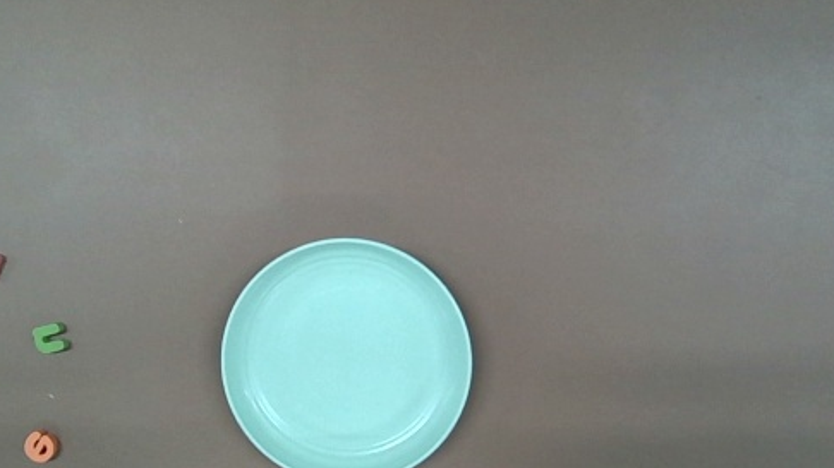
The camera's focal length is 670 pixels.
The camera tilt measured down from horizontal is 89 degrees.
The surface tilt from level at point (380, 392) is 1 degree.
